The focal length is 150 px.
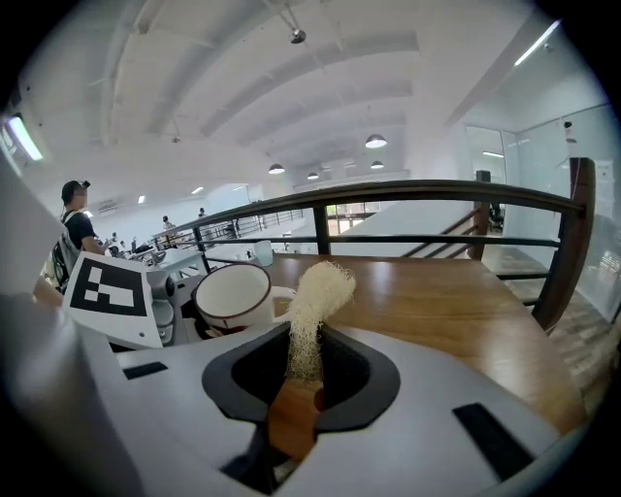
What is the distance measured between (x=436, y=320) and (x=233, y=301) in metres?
0.352

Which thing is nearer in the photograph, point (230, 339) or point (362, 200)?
point (230, 339)

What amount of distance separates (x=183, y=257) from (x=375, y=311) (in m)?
1.295

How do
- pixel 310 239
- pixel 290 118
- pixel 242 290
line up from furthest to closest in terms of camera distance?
pixel 290 118
pixel 310 239
pixel 242 290

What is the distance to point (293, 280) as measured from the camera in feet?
1.576

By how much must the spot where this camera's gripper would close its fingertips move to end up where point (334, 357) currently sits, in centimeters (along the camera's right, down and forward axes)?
(2.3, 1.3, -2.9)

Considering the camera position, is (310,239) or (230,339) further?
(310,239)

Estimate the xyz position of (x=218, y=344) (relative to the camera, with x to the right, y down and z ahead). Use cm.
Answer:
(-5.0, 5.3, 6.7)

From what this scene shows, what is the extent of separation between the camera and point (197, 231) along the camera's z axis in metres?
1.343

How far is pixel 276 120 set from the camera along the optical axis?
9.820ft

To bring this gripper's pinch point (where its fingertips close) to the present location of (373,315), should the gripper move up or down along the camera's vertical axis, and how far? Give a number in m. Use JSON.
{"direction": "down", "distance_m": 0.086}

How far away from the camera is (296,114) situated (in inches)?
113.57

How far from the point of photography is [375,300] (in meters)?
0.322

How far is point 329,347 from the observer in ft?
0.267

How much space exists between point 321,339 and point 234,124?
14.614 feet

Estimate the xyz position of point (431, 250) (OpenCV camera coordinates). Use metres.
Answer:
(1.533, 0.018, 1.508)

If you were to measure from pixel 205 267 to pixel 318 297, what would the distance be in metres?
1.352

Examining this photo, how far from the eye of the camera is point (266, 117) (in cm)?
281.7

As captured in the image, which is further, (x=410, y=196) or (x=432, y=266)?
(x=410, y=196)

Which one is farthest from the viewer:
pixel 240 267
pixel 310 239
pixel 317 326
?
pixel 310 239

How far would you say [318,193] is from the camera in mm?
624

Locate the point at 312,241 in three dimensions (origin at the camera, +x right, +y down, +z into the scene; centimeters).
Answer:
(2.8, -4.2, 74.6)

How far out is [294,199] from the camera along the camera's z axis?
682 mm

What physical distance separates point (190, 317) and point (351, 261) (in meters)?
0.522

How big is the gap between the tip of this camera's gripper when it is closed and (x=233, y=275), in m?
0.094

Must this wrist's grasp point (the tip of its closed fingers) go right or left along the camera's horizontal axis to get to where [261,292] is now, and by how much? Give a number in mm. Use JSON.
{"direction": "left", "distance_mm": 37}

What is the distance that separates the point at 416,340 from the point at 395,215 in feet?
5.959
